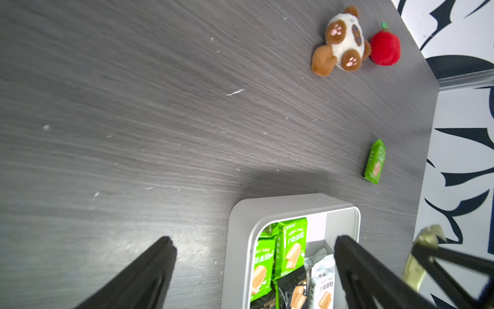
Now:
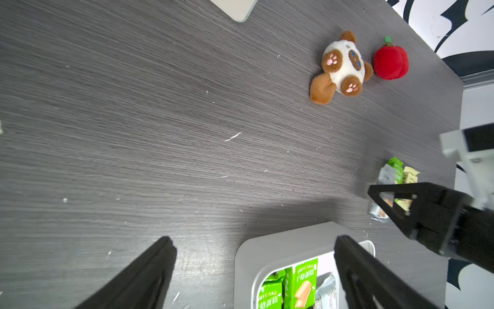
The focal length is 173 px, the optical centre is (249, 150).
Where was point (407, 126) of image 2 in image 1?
[392, 114]
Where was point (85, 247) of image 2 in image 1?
[69, 184]
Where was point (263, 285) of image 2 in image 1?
[258, 240]
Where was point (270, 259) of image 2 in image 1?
[267, 213]
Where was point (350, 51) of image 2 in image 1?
[353, 25]
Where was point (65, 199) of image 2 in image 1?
[46, 127]
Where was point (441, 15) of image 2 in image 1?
[430, 13]
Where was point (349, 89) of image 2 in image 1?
[349, 63]
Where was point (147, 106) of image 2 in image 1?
[146, 39]
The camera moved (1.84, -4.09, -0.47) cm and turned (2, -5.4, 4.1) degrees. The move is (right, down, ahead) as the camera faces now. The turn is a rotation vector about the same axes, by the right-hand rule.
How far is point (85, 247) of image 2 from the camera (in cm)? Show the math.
Same point in image 1: (69, 184)
Lens distortion: small, but non-square pixels can throw off triangulation
Depth ≈ 15.3 cm
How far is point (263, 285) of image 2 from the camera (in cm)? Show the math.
Same point in image 1: (258, 240)
Lens distortion: small, but non-square pixels can throw off triangulation
Depth ≈ 18.9 cm
